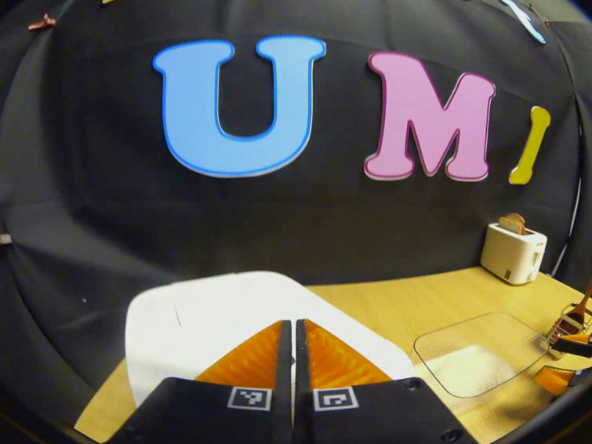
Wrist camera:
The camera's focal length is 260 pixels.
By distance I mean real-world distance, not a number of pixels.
Prompt: what is distance between the spot at pixel 403,38 and the spot at pixel 433,107
A rough figure will do.
Response: 19 cm

Prompt: how much further back is the spot at pixel 433,107 compared to the spot at pixel 386,40
A rough figure will do.
Response: 6 cm

Prompt: which one closer to camera, the spot at pixel 204,113 or the spot at pixel 295,194?
Response: the spot at pixel 204,113

Prompt: Need depth of the spot at pixel 178,217 from the camera. A rough figure will do.
Response: 50 cm

Prompt: How far back from the lens is the spot at pixel 326,146? A rough figure will do.
Response: 46 cm

Prompt: What's the distance from my viewpoint to the spot at pixel 403,38? A rough figure will do.
Response: 36 cm

